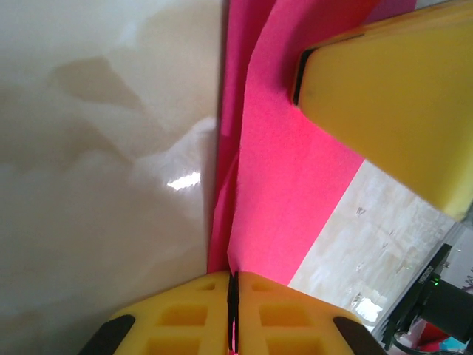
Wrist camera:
Q: Distance and direction, both horizontal and vertical, from the gripper's aim to the pink sheet near (296, 173), in mm?
A: Right: 20 mm / up: 32 mm
Q: How far ahead of the fingertips, in the direction they point, is the pink sheet near (296, 173), in mm?
A: 17 mm
